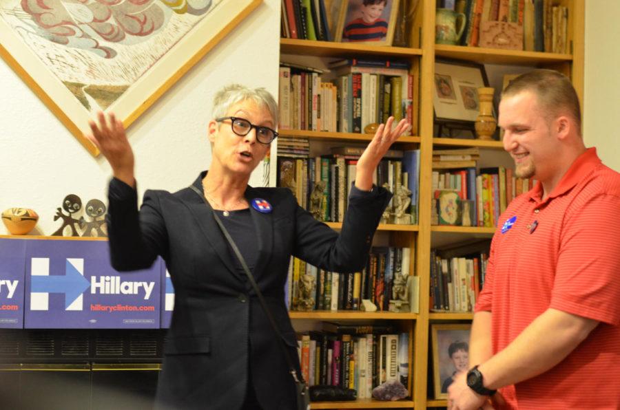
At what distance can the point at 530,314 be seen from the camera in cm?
183

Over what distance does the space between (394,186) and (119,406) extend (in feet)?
5.78

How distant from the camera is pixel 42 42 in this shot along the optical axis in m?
3.09

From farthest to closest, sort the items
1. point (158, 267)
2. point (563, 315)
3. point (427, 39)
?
1. point (427, 39)
2. point (158, 267)
3. point (563, 315)

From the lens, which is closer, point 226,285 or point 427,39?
point 226,285

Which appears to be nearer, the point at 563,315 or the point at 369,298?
the point at 563,315

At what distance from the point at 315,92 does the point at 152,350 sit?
5.11ft

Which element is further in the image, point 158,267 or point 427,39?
point 427,39

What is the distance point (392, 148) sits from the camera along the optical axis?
4.16 m

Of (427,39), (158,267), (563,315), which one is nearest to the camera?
(563,315)

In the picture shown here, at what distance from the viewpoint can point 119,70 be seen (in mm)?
3176

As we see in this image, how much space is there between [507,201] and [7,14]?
8.40ft

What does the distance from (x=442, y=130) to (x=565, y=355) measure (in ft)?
8.38

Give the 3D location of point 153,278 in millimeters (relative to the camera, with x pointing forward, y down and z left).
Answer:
(3012, 280, 590)

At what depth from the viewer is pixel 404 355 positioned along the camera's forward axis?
3953 millimetres

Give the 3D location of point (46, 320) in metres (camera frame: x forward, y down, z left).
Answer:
(2.92, 0.43, 0.97)

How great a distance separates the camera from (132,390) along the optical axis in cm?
299

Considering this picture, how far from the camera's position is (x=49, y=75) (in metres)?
3.09

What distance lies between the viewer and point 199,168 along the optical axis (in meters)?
3.24

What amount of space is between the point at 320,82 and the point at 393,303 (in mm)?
1147

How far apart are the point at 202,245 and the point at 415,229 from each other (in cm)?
221

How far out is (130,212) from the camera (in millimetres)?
1657

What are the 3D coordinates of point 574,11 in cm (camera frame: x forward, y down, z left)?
(415, -101, -138)
